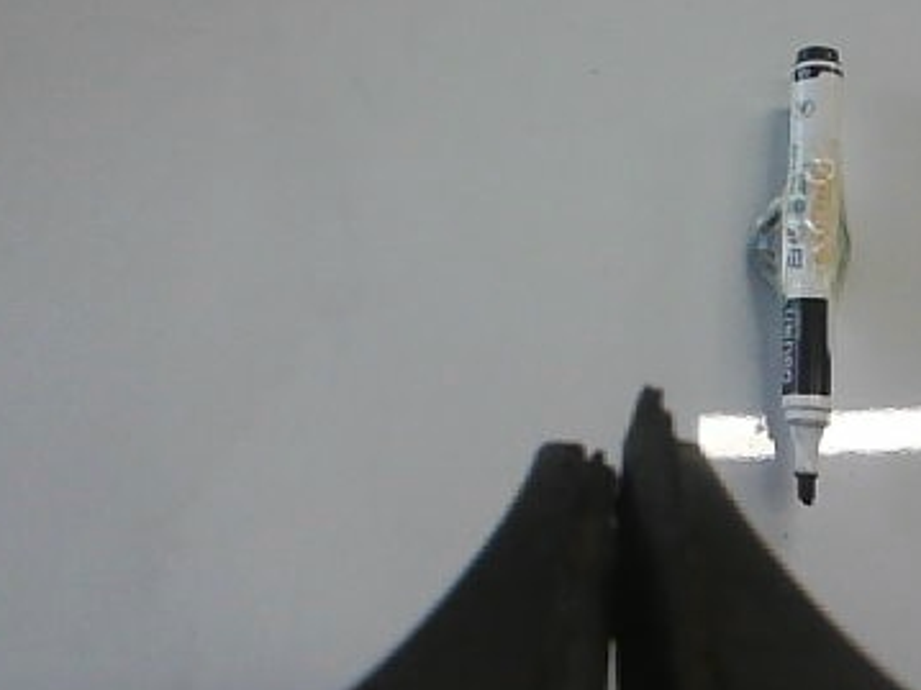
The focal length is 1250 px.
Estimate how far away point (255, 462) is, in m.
0.379
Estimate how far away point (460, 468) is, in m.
0.378
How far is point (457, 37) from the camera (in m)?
0.412
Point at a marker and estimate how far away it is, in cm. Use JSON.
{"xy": [809, 257], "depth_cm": 37.1}
